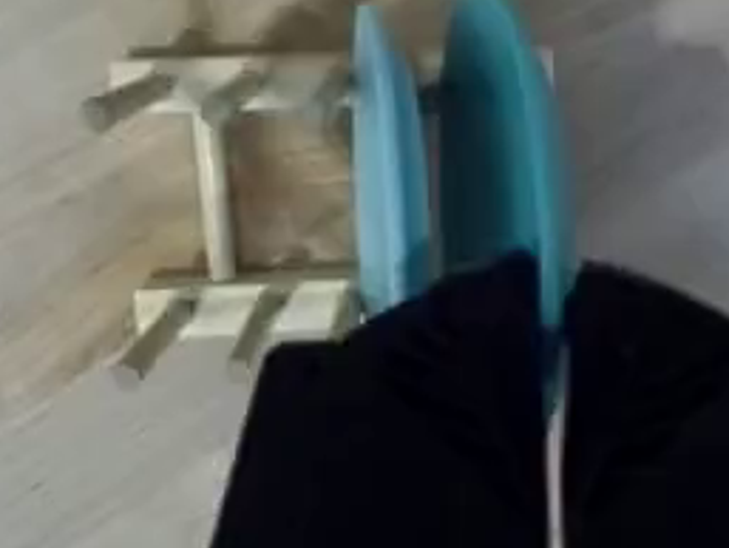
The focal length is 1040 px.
I want to know how far the dish rack seen at <228, 197> is from the camera.
1: 0.320 meters
2: 0.150 meters

1

I want to know how far pixel <690, 225> is from the camera.
1: 0.486 meters
2: 0.734 meters
3: 0.321 meters
4: 0.212 meters

3

I want to know how far pixel <316, 265> is from the camera.
1: 0.654 meters
2: 0.233 meters
3: 0.463 meters
4: 0.328 meters

4

I want to know how far pixel <4, 535> is from the camera.
1: 0.179 meters
2: 0.043 meters
3: 0.088 meters
4: 0.363 meters

4

I want to know how far pixel <659, 38> is from the camera.
1: 0.494 meters
2: 0.795 meters
3: 0.307 meters
4: 0.190 meters

3

I want to know how far pixel <129, 194> is from the camera.
1: 0.331 meters
2: 0.621 meters

1

